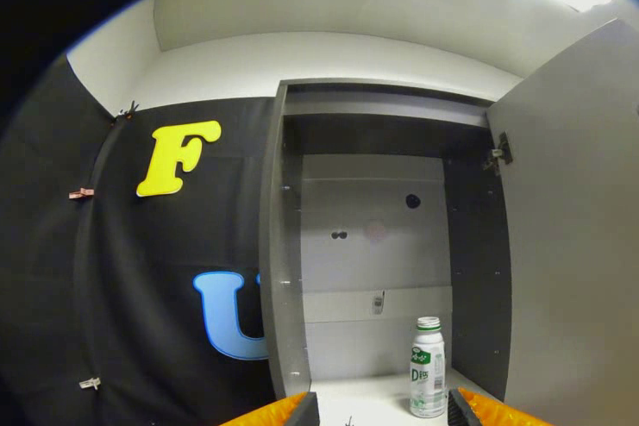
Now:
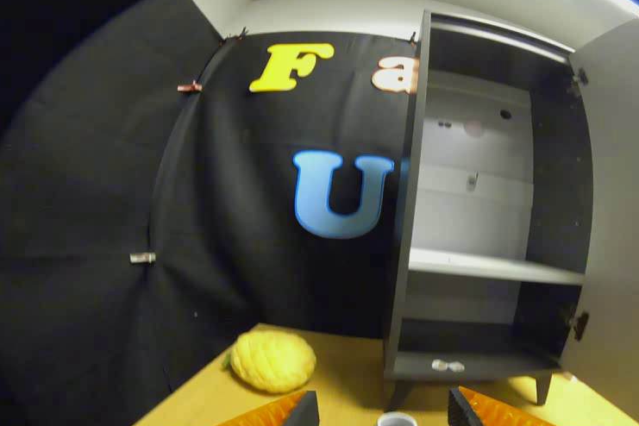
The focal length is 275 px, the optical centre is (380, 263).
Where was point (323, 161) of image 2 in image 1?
[224, 283]
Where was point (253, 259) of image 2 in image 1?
[183, 383]
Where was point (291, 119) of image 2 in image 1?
[184, 230]
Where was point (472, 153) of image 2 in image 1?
[374, 265]
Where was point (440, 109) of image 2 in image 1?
[328, 212]
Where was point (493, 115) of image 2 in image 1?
[397, 207]
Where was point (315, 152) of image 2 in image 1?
[214, 272]
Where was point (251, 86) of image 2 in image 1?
[138, 190]
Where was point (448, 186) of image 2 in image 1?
[349, 313]
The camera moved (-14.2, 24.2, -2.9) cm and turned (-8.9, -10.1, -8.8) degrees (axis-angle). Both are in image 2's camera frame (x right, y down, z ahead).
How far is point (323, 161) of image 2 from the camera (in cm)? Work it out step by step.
Same point in image 1: (224, 283)
Lens distortion: too large to triangulate
Depth by eye ~ 79.5 cm
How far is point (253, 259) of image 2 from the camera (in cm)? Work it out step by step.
Same point in image 1: (183, 383)
Lens distortion: too large to triangulate
Depth by eye ~ 80.8 cm
